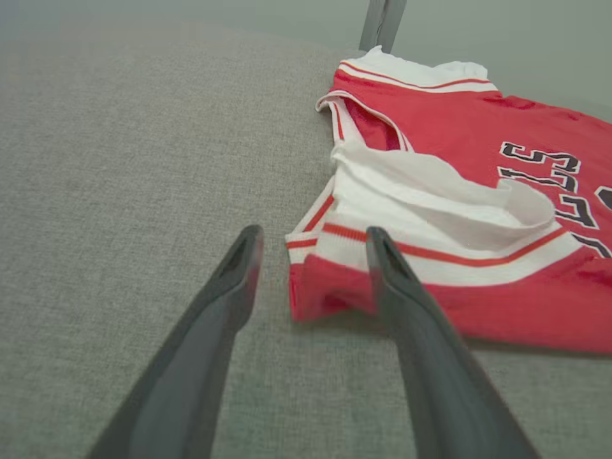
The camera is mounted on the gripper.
the spot at pixel x=451, y=129 depth estimate: 247 mm.
the spot at pixel x=331, y=31 / the spot at pixel x=361, y=124 distance: 552 mm.
lens-to-spot at pixel x=125, y=194 distance: 168 mm.
measured depth of the spot at pixel x=331, y=31: 654 mm.
the spot at pixel x=361, y=124 range from camera: 230 mm.
sensor-to-spot at pixel x=54, y=118 distance: 200 mm.
estimated 3D distance, the spot at pixel x=125, y=194 to the spot at pixel x=451, y=129: 238 mm.
